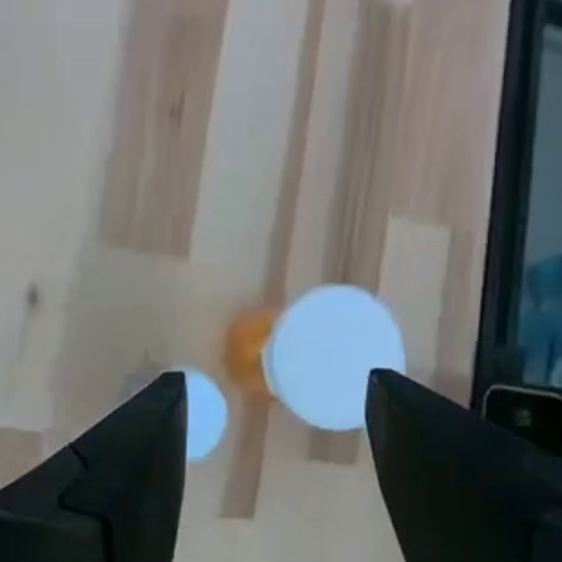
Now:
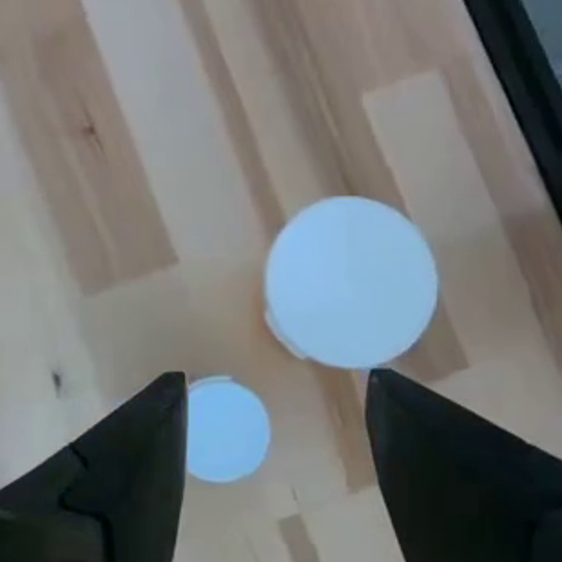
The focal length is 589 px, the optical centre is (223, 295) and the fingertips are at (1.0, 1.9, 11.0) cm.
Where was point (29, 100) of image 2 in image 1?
[141, 57]
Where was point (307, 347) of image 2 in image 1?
[285, 391]
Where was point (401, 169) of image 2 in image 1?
[387, 290]
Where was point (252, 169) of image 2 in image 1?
[283, 219]
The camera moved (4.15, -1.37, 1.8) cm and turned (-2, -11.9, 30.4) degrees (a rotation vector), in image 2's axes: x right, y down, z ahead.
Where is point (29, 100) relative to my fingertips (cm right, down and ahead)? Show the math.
Match in image 1: (141, 57)
Lens distortion: small
Corrected for the turn = (141, 57) rotated by (2, 11.9, -30.4) degrees = (145, 83)
Parallax in x = 145 - 29 = 116 px
Pixels from centre = 145 - 223 = -78 px
Depth = (focal length * move right - pixels from centre * move ahead) / parallax = (589 * 4.15 - (-78) * 1.8) / 116 = (2444.35 - (-140.4)) / 116 = 2584.75 / 116 = 22.3 cm
Right of the camera = (x - centre x) * depth / focal length = (29 - 223) * 22.3 / 589 = -7.3 cm
Down from the camera = (y - centre y) * depth / focal length = (100 - 295) * 22.3 / 589 = -7.4 cm
From the fingertips = (right, down, depth) - fingertips = (-7.3, -7.4, 22.3) - (1.0, 1.9, 11.0) = (-8.3, -9.3, 11.3) cm
Would the fingertips close on that exact spot? no
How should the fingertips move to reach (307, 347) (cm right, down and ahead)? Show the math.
Match in image 1: (285, 391)
Lens distortion: small
Corrected for the turn = (285, 391) rotated by (2, 11.9, -30.4) degrees = (445, 296)
Parallax in x = 445 - 307 = 138 px
Pixels from centre = 445 - 223 = 222 px
Depth = (focal length * move right - pixels from centre * move ahead) / parallax = (589 * 4.15 - 222 * 1.8) / 138 = (2444.35 - 399.6) / 138 = 2044.75 / 138 = 14.8 cm
Right of the camera = (x - centre x) * depth / focal length = (307 - 223) * 14.8 / 589 = 2.1 cm
Down from the camera = (y - centre y) * depth / focal length = (347 - 295) * 14.8 / 589 = 1.3 cm
From the fingertips = (right, down, depth) - fingertips = (2.1, 1.3, 14.8) - (1.0, 1.9, 11.0) = (1.1, -0.6, 3.8) cm
Would the fingertips close on that exact spot? no
